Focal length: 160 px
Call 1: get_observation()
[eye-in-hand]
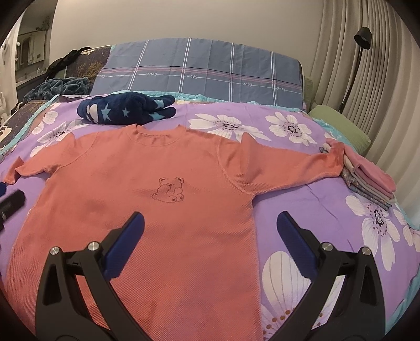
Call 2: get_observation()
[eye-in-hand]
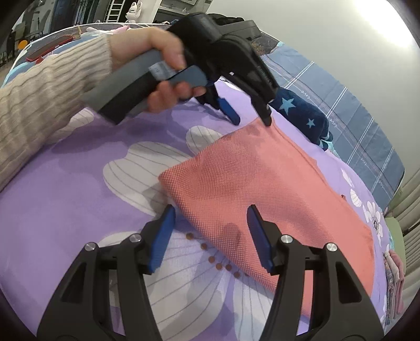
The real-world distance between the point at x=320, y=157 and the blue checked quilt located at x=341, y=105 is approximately 838 millimeters.
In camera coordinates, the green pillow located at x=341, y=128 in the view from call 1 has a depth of 739 millimeters.
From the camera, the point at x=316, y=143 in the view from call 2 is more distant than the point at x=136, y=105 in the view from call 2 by 259 millimeters.
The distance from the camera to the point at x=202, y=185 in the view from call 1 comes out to 259 millimeters.
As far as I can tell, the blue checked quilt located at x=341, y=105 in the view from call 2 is 753 millimeters from the camera.
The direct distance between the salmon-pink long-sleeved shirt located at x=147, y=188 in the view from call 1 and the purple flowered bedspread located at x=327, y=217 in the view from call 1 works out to 304 millimeters.
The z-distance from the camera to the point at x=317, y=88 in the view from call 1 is 1130 millimeters.
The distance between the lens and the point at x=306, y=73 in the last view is 819 millimeters.
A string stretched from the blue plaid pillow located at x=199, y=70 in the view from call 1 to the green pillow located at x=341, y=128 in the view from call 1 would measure 966 millimeters.
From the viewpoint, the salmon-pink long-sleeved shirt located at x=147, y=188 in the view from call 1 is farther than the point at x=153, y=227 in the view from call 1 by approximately 50 millimeters.
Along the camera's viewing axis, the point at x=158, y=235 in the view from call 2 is 82 millimeters out.
